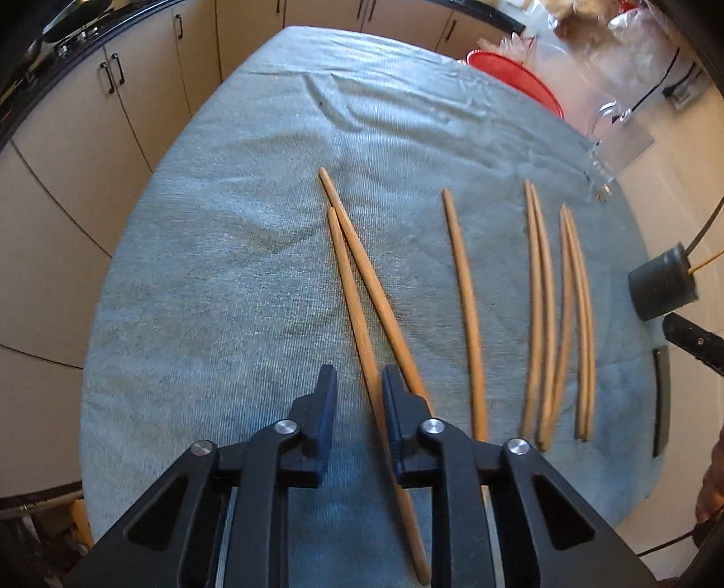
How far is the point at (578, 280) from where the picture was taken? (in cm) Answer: about 20.0cm
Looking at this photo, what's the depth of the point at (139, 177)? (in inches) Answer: about 28.3in
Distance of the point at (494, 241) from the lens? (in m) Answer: about 0.190m
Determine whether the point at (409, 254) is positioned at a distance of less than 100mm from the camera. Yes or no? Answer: no
